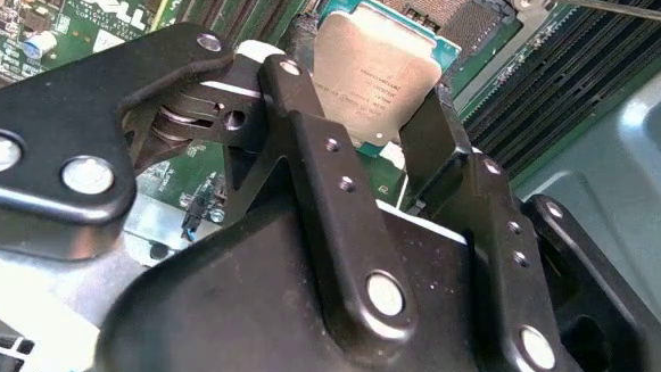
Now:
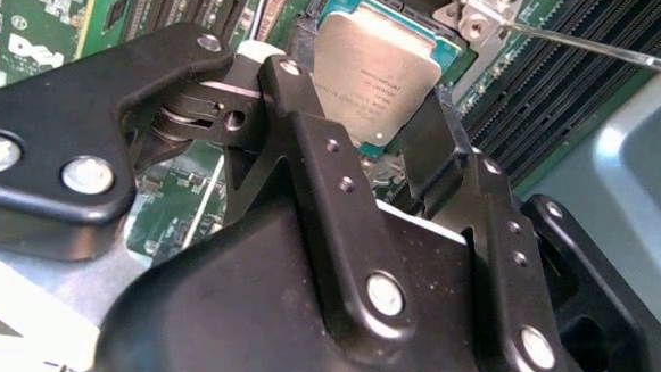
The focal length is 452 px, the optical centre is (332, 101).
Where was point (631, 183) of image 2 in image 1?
[655, 151]
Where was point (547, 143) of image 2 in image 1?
[576, 114]
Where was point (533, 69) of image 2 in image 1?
[571, 42]
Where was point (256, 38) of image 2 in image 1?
out of view
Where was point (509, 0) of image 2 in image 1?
out of view
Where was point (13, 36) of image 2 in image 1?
out of view
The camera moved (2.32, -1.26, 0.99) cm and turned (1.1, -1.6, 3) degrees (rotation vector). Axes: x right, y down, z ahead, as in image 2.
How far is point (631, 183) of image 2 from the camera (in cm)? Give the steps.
Same point in image 1: (655, 151)
Lens distortion: small
Corrected for the turn = (655, 151) rotated by (-1.1, 1.6, -3) degrees = (678, 143)
Disparity in x = 678 - 631 = 47 px
Pixels from centre = 678 - 332 = 346 px
Depth = (focal length × move right - pixels from centre × move ahead) / disparity = (452 × 2.32 - 346 × 0.99) / 47 = (1048.64 - 342.54) / 47 = 706.1 / 47 = 15.0 cm
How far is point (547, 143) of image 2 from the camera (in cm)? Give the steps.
Same point in image 1: (576, 114)
Lens distortion: small
Corrected for the turn = (576, 114) rotated by (-1.1, 1.6, -3) degrees = (593, 110)
Disparity in x = 593 - 547 = 46 px
Pixels from centre = 593 - 332 = 261 px
Depth = (focal length × move right - pixels from centre × move ahead) / disparity = (452 × 2.32 - 261 × 0.99) / 46 = (1048.64 - 258.39) / 46 = 790.25 / 46 = 17.2 cm
